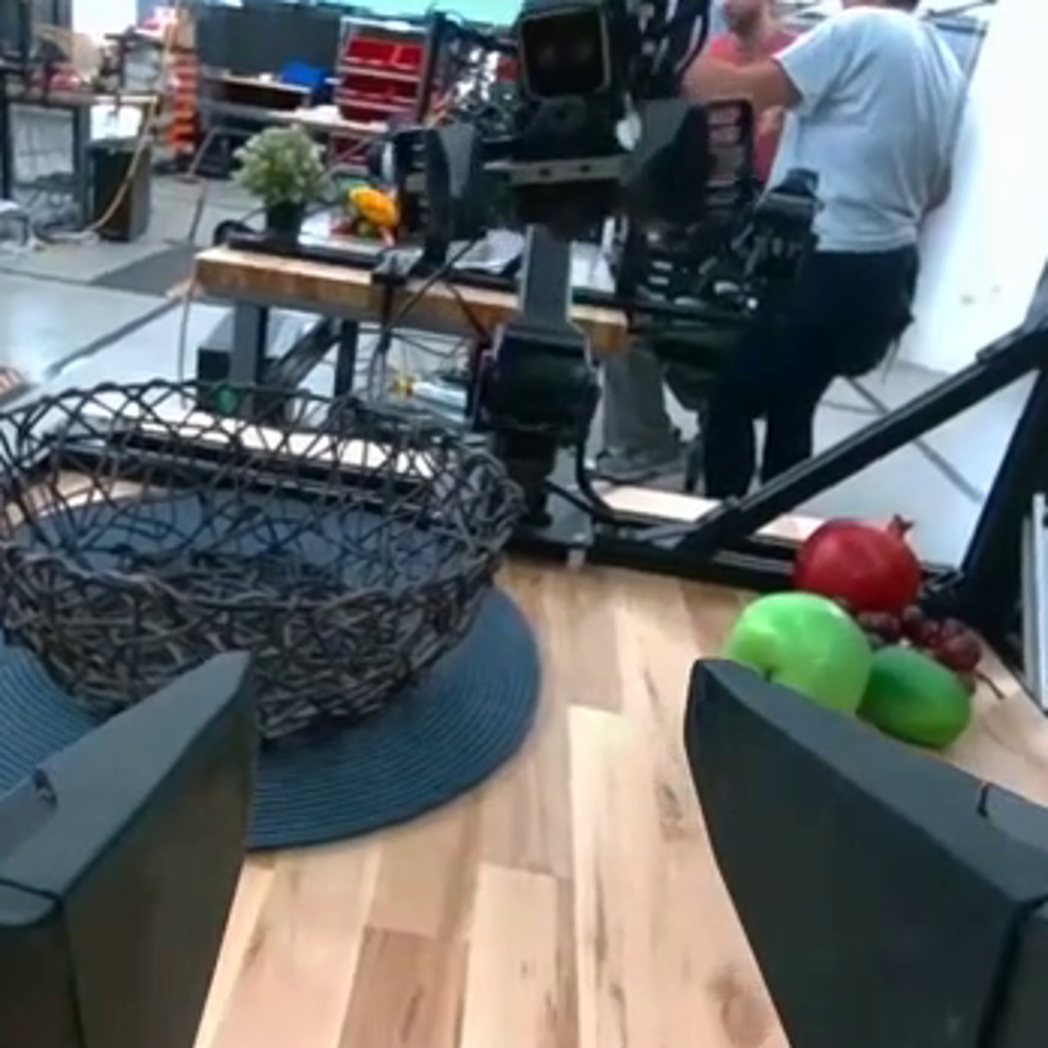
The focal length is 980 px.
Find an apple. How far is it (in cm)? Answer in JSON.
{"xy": [796, 642], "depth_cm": 53.7}
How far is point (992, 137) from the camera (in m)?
4.575
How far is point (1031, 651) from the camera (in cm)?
65.8
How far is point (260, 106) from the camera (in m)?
5.452
